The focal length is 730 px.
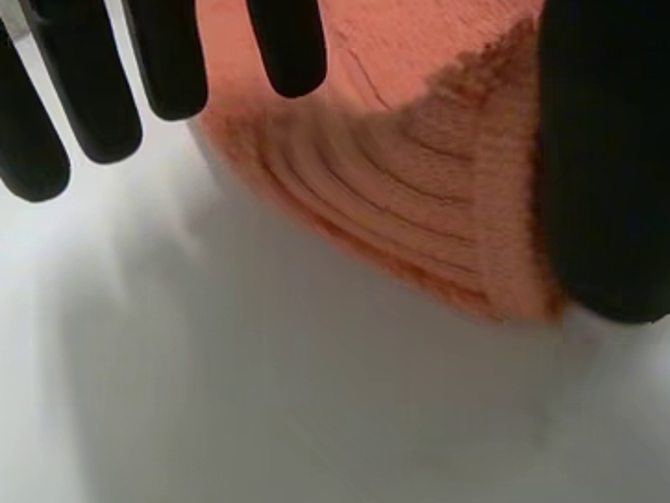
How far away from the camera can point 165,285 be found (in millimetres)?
171

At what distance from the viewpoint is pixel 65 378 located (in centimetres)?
15.7

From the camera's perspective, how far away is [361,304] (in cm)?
14.1

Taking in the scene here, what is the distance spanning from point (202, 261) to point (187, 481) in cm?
6.3

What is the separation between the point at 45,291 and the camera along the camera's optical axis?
19.0cm

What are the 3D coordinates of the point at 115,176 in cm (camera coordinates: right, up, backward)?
(-7.1, 2.4, -23.0)

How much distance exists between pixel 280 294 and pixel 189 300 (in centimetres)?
2.4

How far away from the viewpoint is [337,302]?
144 millimetres

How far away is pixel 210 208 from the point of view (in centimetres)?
19.2

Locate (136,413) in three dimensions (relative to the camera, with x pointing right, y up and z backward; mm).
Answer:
(-39, -32, -139)

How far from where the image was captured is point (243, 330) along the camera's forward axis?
0.148 meters

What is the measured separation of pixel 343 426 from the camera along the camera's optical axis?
0.120 m

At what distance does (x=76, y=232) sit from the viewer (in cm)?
21.0

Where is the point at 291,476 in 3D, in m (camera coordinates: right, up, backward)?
(-0.007, -0.036, -0.116)

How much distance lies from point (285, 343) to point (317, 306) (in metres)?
0.011
